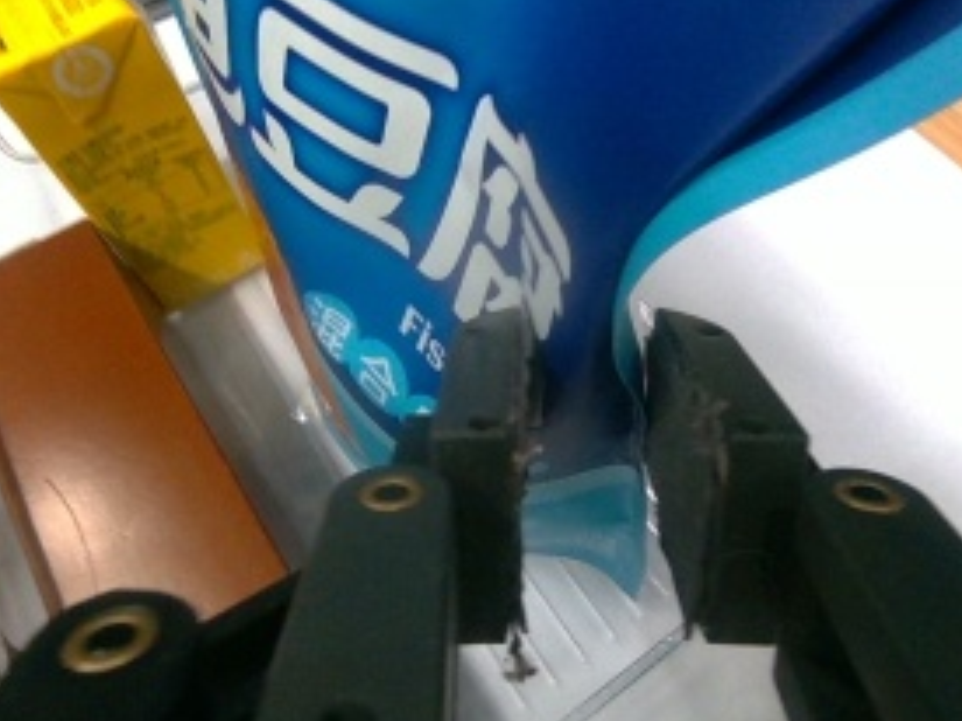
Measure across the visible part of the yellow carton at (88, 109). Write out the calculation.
Real span ≈ 3.8 cm
Endpoints: (33, 139), (165, 68)
Span in the image = √((165 - 33)² + (139 - 68)²) = 150 px
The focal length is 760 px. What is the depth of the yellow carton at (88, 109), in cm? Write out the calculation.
Distance = focal length × real span / span in the image = 760 × 3.8 / 150 = 19.3 cm
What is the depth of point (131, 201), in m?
0.227
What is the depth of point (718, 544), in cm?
7.6
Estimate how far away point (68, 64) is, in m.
0.188
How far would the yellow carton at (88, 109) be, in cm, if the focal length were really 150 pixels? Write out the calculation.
Distance = focal length × real span / span in the image = 150 × 3.8 / 150 = 3.8 cm
